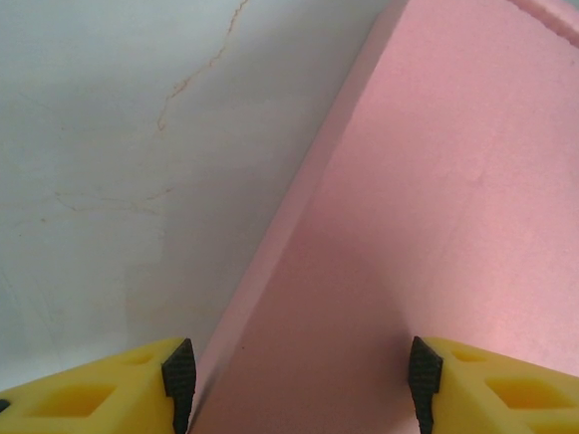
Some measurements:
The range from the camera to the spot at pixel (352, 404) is 0.09 m.
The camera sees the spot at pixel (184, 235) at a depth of 0.12 m.
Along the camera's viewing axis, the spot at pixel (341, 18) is 0.13 m out.
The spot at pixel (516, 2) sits 0.10 m from the camera.
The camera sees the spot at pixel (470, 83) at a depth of 0.10 m.
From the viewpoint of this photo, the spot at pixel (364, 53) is 0.12 m away.
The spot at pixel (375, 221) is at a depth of 0.09 m.
